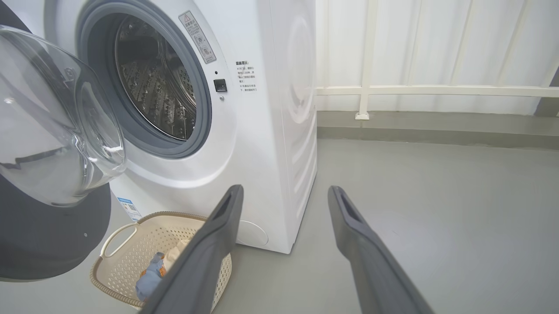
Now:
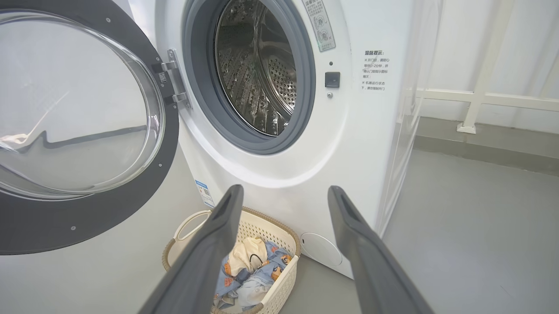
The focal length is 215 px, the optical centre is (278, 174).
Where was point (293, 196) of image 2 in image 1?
[214, 191]
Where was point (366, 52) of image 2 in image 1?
[236, 63]
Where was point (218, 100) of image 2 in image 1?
[127, 113]
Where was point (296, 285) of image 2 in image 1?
[234, 271]
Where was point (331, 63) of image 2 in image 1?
[216, 72]
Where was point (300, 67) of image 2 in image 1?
[193, 77]
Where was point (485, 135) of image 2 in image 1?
[377, 120]
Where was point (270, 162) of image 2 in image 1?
[187, 164]
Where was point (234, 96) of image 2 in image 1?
[147, 107]
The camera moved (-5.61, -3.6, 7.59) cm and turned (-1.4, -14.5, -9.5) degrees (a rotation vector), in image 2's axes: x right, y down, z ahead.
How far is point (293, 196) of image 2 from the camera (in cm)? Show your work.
Same point in image 1: (214, 191)
Lens distortion: small
Without the rotation = (214, 191) rotated by (1.4, 14.5, 9.5) degrees = (269, 179)
Disparity in x = 269 − 293 = -24 px
Pixels from centre = 269 − 278 = -9 px
Depth = (focal length × move right − pixels from centre × move ahead) ÷ disparity = (215 × (-5.61) − (-9) × 7.59) ÷ (-24) = (-1206.15 − (-68.31)) ÷ (-24) = -1137.84 ÷ (-24) = 47.4 cm
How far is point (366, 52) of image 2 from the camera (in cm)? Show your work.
Same point in image 1: (236, 63)
Lens distortion: small
Without the rotation = (236, 63) rotated by (1.4, 14.5, 9.5) degrees = (310, 56)
Disparity in x = 310 − 366 = -56 px
Pixels from centre = 310 − 278 = 32 px
Depth = (focal length × move right − pixels from centre × move ahead) ÷ disparity = (215 × (-5.61) − 32 × 7.59) ÷ (-56) = (-1206.15 − 242.88) ÷ (-56) = -1449.03 ÷ (-56) = 25.9 cm
